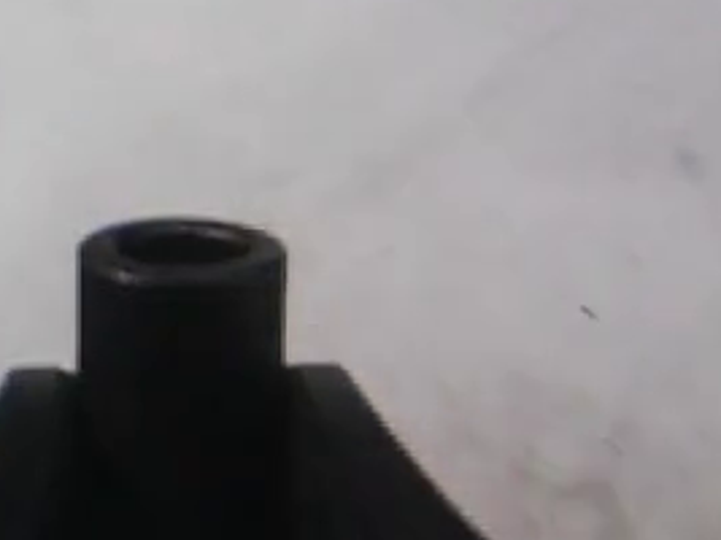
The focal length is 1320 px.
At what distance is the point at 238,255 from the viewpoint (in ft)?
0.381

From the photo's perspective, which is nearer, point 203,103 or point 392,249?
point 392,249

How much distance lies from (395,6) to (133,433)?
1.214ft

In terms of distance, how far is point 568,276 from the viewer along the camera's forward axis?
0.405 m

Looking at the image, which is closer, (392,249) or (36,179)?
(392,249)

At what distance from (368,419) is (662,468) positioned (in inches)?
11.22

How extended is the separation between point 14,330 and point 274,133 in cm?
11.5

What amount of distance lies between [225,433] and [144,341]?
10 mm

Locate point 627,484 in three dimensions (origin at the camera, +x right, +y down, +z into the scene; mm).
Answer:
(70, 56, 379)

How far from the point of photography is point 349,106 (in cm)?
45.1

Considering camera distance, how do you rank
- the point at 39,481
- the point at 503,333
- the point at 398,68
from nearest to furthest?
1. the point at 39,481
2. the point at 503,333
3. the point at 398,68

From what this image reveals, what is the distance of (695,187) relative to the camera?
0.403 metres

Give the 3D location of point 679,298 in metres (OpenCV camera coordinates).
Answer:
(0.088, 0.007, 0.393)

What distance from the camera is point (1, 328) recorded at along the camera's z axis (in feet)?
1.521

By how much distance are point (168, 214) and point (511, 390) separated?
0.135 m

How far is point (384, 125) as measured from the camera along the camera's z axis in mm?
444

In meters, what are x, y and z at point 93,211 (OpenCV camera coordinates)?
(-0.096, -0.020, 0.470)

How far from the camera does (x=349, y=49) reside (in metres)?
0.459

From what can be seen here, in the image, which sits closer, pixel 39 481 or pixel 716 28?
pixel 39 481

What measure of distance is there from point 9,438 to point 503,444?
0.303 meters

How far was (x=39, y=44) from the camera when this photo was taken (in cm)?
51.1

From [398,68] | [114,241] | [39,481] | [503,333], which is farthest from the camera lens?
[398,68]

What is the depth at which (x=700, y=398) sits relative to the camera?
381 mm
